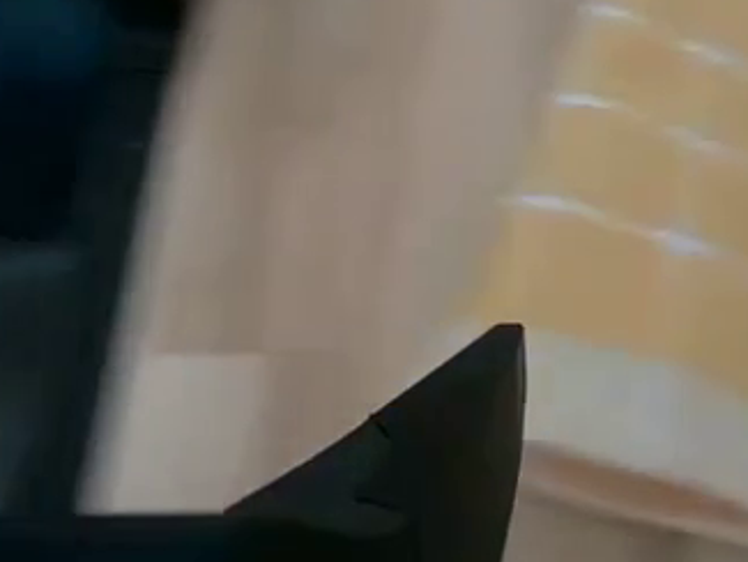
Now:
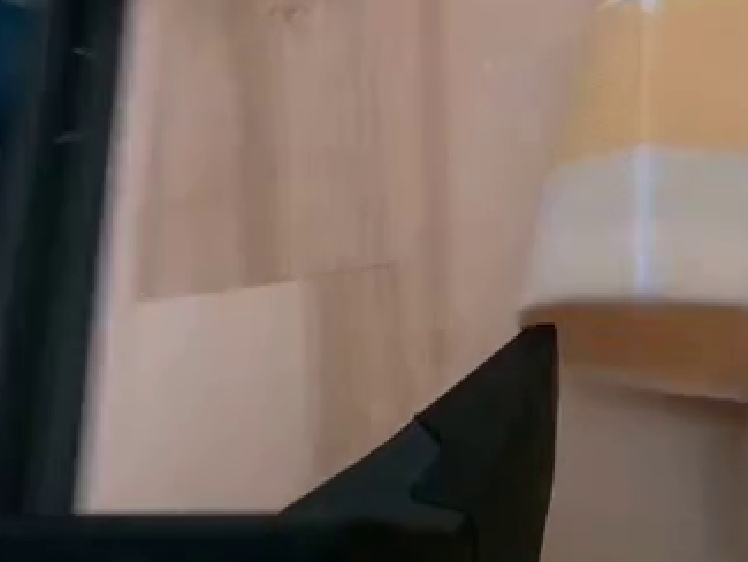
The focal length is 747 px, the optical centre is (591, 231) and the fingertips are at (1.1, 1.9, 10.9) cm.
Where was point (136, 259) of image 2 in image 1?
[164, 317]
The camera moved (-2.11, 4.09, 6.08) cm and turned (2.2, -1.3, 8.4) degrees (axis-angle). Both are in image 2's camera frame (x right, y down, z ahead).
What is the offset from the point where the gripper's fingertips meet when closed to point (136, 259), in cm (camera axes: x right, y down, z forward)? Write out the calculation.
Same point in image 1: (164, 317)
Lens distortion: small
Corrected for the turn = (164, 317) rotated by (-2.2, 1.3, -8.4) degrees = (202, 405)
Parallax in y = 405 - 259 = 146 px
Pixels from centre = 405 - 231 = 174 px
Depth = (focal length × move down - pixels from centre × move ahead) / parallax = (747 × 4.09 - 174 × 6.08) / 146 = (3055.23 - 1057.92) / 146 = 1997.31 / 146 = 13.7 cm
Right of the camera = (x - centre x) × depth / focal length = (136 - 591) × 13.7 / 747 = -8.3 cm
Down from the camera = (y - centre y) × depth / focal length = (259 - 231) × 13.7 / 747 = 0.5 cm
Offset = (right, down, depth) - fingertips = (-8.3, 0.5, 13.7) - (1.1, 1.9, 10.9) = (-9.4, -1.4, 2.8) cm
If I closed now, would that point be between the fingertips? no
